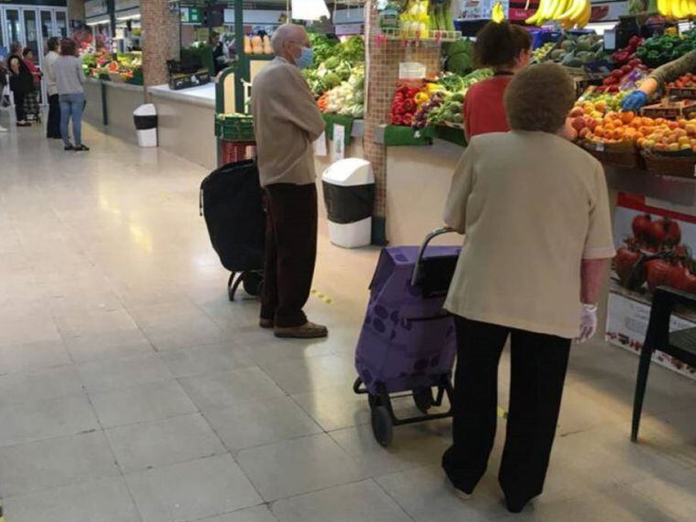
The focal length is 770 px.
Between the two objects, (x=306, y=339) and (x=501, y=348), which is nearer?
(x=501, y=348)

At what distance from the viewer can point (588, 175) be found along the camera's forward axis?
2283 millimetres

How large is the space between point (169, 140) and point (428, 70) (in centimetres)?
619

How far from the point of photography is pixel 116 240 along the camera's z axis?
6.19 m

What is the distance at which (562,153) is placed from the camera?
2.27 metres

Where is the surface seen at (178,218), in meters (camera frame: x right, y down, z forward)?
(-1.53, -0.38, 6.94)

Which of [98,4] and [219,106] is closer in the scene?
[219,106]

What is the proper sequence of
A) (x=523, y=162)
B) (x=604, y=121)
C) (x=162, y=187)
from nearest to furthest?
(x=523, y=162) → (x=604, y=121) → (x=162, y=187)

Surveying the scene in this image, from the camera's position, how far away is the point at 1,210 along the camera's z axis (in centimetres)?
726

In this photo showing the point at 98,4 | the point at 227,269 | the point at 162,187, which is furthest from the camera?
the point at 98,4

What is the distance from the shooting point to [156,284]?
5087mm

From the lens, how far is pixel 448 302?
249cm

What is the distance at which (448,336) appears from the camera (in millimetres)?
2974

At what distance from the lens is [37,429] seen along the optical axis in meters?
3.15

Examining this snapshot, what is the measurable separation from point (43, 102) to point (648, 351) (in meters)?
20.2

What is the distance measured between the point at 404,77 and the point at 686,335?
133 inches

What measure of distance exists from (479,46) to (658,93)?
5.10 ft

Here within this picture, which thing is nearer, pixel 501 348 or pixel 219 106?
pixel 501 348

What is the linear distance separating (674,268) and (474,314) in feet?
5.53

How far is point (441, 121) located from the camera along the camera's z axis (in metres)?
4.91

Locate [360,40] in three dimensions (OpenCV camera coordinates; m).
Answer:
(0.13, -2.18, 7.57)

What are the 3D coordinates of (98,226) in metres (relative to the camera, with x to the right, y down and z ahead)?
(-2.16, -0.30, 6.63)

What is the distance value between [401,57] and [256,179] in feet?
6.99
